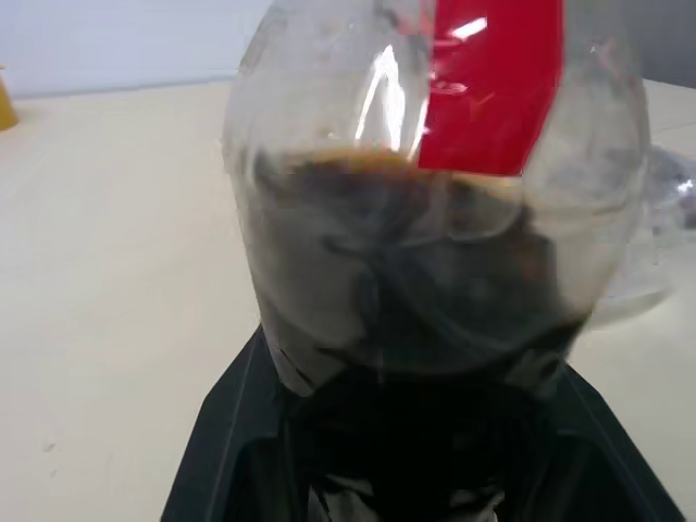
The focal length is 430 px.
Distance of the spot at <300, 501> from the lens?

6.4 cm

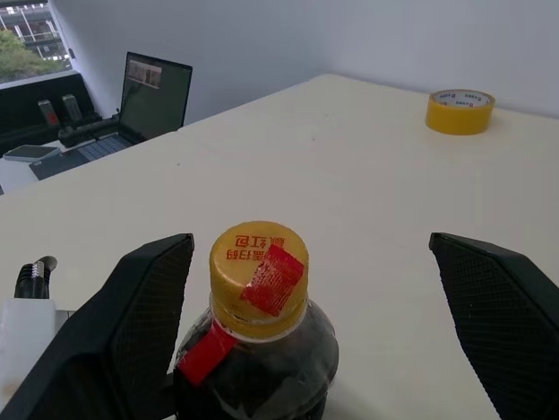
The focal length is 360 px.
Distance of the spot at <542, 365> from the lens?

6.2 cm

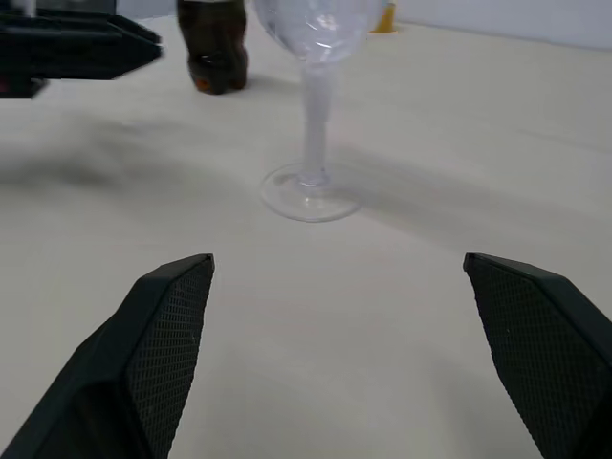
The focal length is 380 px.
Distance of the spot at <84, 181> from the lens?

26.2 cm

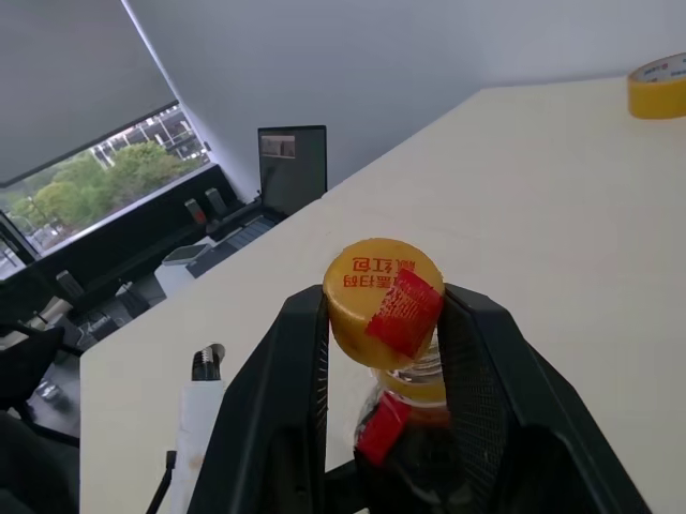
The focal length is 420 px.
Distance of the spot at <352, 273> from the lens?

9.3 cm

